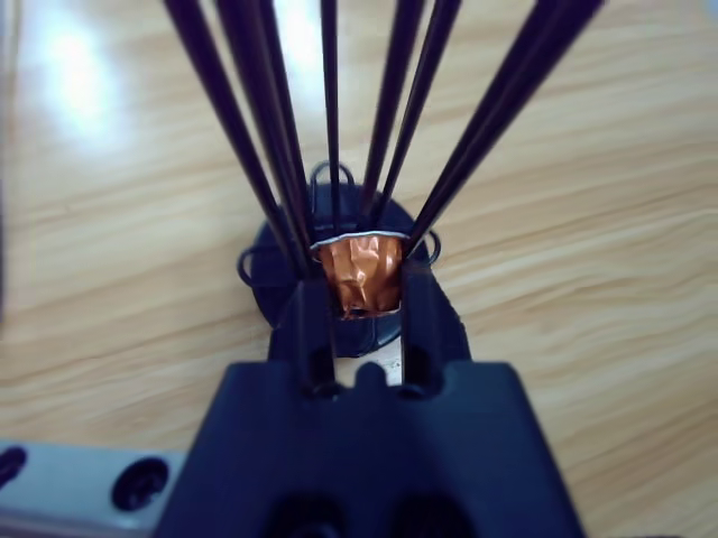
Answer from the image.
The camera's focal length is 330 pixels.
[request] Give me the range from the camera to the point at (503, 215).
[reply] About 230mm from the camera.
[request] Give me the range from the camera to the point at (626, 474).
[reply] About 202mm from the camera.
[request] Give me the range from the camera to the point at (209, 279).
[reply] About 206mm from the camera.
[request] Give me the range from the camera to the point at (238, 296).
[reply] About 205mm from the camera.
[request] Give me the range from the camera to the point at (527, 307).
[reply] About 219mm from the camera.
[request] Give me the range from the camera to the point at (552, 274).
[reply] About 224mm from the camera.
